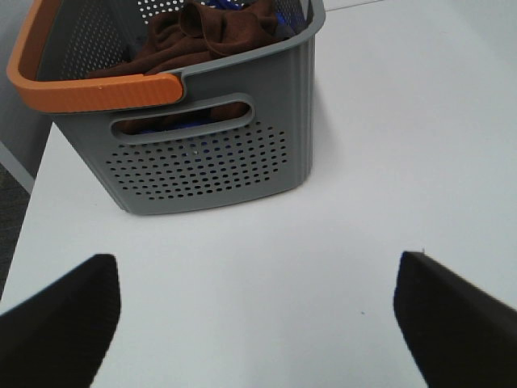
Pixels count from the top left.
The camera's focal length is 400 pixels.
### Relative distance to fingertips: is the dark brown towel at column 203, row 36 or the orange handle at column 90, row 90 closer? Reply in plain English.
Checking the dark brown towel at column 203, row 36 against the orange handle at column 90, row 90, the one nearer my gripper is the orange handle.

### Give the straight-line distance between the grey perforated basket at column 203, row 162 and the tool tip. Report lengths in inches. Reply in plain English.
Right now, the grey perforated basket at column 203, row 162 is 10.5 inches from the gripper tips.

